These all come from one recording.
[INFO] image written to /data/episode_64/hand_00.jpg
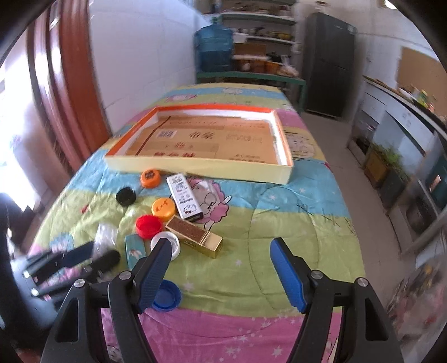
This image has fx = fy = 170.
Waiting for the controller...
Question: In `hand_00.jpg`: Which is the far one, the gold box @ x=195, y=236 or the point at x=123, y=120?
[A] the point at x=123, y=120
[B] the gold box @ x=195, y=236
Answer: A

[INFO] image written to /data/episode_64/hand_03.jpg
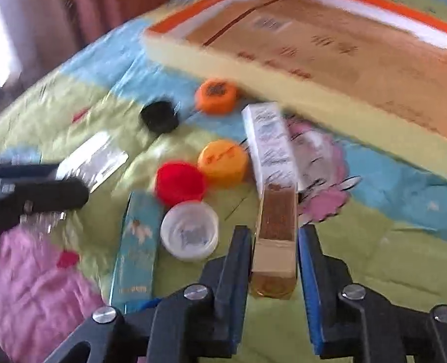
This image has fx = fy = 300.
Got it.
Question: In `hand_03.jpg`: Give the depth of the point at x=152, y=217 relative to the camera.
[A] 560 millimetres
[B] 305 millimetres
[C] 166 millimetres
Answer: C

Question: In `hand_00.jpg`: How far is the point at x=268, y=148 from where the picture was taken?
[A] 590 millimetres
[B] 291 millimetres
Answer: B

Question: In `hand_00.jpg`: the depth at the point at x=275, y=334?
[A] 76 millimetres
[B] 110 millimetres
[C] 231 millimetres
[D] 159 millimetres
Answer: B

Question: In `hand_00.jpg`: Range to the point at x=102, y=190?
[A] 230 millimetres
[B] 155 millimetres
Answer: A

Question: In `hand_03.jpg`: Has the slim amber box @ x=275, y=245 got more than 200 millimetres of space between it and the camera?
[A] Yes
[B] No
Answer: B

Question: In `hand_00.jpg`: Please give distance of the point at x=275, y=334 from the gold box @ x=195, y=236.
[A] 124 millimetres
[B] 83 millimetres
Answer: A

